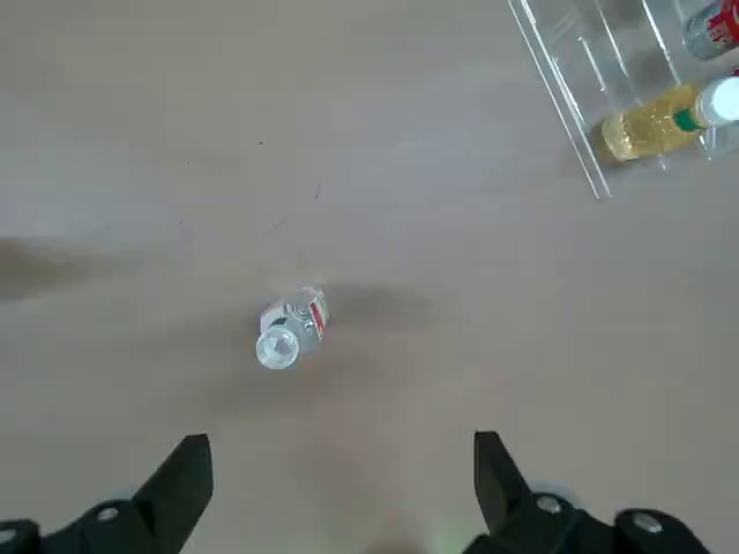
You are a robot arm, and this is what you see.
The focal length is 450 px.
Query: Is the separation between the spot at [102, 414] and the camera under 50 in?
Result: yes
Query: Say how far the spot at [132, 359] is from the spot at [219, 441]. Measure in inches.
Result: about 6.9 in
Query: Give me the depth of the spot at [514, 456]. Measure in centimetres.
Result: about 65.5 cm
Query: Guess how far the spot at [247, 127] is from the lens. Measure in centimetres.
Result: about 59.7 cm
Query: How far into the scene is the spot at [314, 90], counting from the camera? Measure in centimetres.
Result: about 58.9 cm
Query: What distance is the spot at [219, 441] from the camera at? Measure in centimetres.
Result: about 66.1 cm
